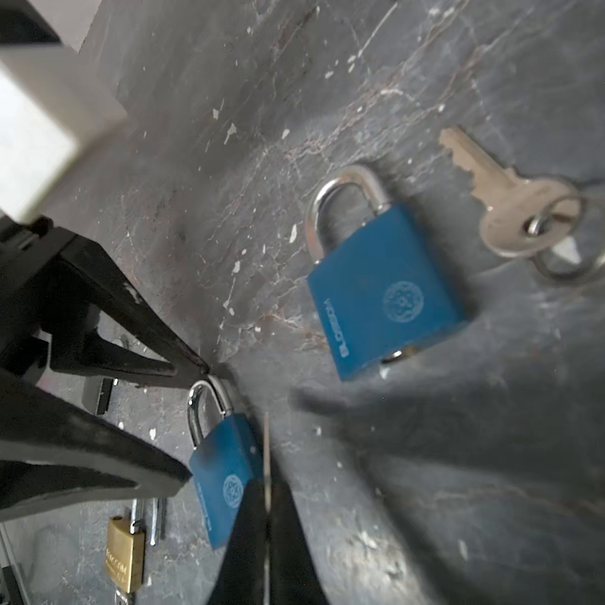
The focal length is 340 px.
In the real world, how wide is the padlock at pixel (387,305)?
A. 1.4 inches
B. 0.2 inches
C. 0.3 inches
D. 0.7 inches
A. 1.4 inches
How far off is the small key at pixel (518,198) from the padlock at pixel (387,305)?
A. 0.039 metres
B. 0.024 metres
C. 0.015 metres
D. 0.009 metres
A. 0.039 metres
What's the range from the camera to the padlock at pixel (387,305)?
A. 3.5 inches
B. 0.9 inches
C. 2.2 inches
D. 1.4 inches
A. 3.5 inches
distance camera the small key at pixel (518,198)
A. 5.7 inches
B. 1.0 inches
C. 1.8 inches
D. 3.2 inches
D. 3.2 inches
